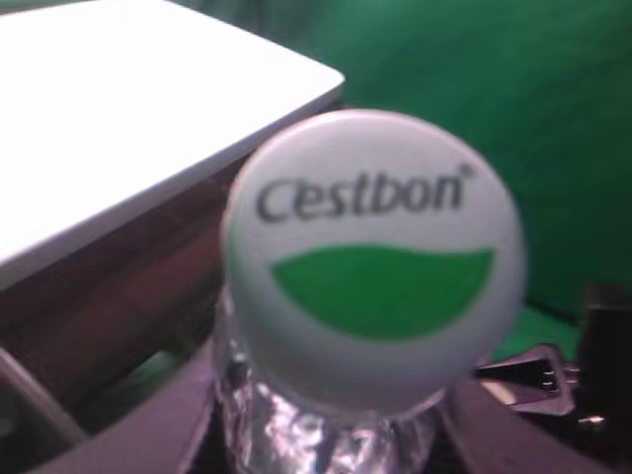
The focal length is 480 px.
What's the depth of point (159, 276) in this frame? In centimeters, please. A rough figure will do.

34 centimeters from the camera.

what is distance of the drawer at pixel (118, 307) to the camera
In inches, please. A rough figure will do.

Depth: 13 inches.

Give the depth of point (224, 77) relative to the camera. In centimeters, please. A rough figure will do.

That's 36 centimeters.

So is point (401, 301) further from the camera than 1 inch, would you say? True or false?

True

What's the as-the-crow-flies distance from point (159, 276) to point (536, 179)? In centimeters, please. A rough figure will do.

I'd say 43 centimeters.

